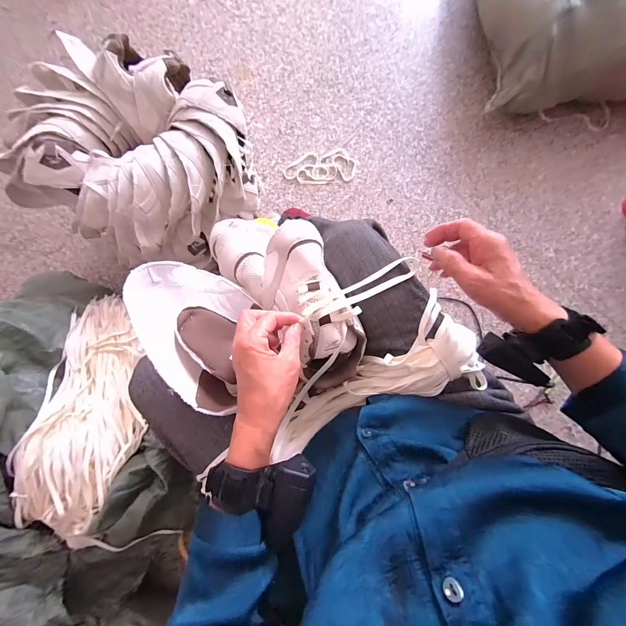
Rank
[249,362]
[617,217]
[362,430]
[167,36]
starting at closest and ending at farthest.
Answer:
[249,362] → [362,430] → [617,217] → [167,36]

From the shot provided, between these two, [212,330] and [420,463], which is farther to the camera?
[212,330]

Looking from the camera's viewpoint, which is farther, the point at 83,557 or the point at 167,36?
the point at 167,36

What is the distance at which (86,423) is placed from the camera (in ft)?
1.837

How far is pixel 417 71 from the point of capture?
0.911m

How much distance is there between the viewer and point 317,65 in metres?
0.921

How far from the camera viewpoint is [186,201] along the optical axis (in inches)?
21.58

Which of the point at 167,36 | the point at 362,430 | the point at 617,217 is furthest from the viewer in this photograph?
the point at 167,36

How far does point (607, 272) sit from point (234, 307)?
102.3 centimetres

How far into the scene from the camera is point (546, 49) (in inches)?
27.45

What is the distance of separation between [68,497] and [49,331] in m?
0.320

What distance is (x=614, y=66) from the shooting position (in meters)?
0.766

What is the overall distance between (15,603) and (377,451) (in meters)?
0.781

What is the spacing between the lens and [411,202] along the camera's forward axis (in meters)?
0.851

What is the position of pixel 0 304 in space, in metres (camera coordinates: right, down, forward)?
(-0.597, -0.016, 0.541)

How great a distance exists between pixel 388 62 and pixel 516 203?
0.611m

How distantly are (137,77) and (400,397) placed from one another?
0.695m

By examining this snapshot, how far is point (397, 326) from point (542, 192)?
0.834 m

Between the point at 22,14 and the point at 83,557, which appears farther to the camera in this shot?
the point at 22,14

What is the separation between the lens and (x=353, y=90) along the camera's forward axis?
2.976 ft

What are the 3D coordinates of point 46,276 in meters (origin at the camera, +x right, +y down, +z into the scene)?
(-0.729, -0.100, 0.773)

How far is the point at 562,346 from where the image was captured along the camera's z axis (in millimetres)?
268

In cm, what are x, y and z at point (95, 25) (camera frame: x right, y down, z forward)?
(-74.2, -98.1, 96.5)
